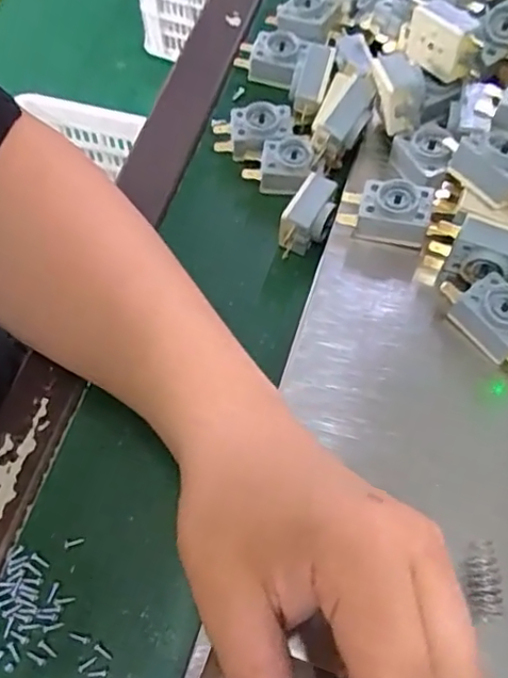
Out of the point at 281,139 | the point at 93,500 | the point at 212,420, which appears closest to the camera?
the point at 212,420

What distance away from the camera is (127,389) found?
0.285 m

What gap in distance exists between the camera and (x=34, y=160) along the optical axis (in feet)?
1.019

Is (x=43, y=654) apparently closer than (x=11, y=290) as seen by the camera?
Yes

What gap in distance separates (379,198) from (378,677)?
258mm

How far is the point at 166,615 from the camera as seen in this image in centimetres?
27.5

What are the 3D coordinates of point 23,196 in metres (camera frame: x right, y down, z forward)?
(-0.108, -0.064, 0.301)

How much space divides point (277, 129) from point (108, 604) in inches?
11.53

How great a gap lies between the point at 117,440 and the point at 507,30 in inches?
12.39

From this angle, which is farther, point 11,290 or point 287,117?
point 287,117

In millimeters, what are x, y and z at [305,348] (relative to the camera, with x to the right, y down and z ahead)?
(25, 7, 320)

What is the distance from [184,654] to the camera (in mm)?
266

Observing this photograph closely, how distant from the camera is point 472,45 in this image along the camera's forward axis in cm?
36.4

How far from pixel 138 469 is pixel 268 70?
283mm

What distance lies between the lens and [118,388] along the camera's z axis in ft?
0.950

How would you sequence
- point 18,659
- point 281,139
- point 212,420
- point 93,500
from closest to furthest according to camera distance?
point 212,420 → point 18,659 → point 93,500 → point 281,139

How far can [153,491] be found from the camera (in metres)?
0.306

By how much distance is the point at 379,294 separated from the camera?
0.339m

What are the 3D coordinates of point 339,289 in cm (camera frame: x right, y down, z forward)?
(4.4, -2.3, 33.9)

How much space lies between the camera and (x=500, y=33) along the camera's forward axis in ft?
1.272

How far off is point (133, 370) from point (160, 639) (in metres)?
0.124

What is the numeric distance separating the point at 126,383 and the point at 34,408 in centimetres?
7.4

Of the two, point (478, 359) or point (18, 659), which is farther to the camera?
point (478, 359)
